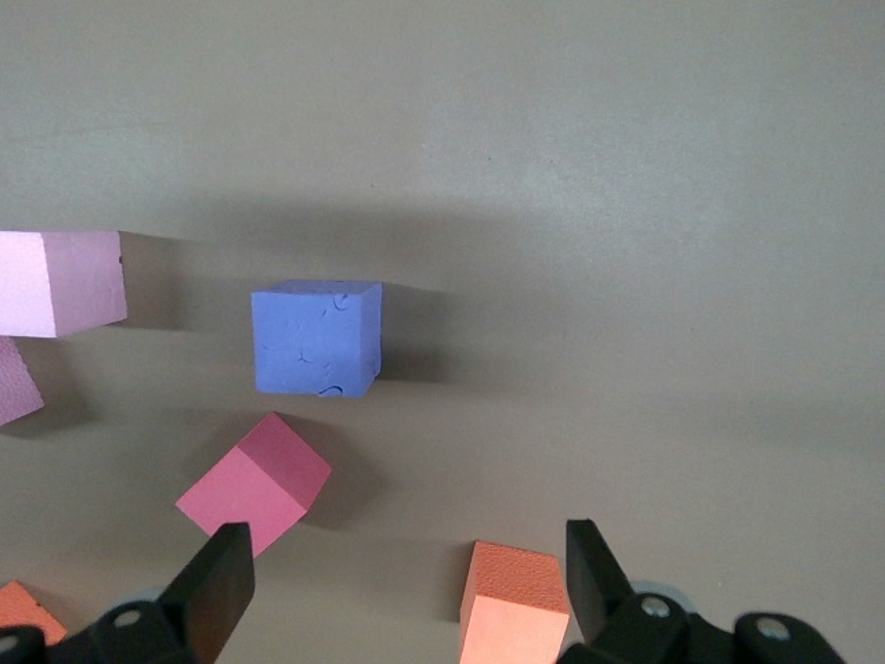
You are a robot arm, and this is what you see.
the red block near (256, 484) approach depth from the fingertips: 6.0 inches
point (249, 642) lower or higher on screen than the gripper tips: lower
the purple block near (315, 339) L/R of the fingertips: left
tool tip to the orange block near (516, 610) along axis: 5.9 inches
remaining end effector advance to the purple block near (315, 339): 5.5 inches
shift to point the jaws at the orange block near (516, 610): 2.2 inches to the right and 5.1 inches down
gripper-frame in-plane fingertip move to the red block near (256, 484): 4.0 inches to the left and 1.9 inches down
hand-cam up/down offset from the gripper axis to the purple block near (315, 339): 1.6 inches up
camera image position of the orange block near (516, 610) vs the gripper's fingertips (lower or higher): lower
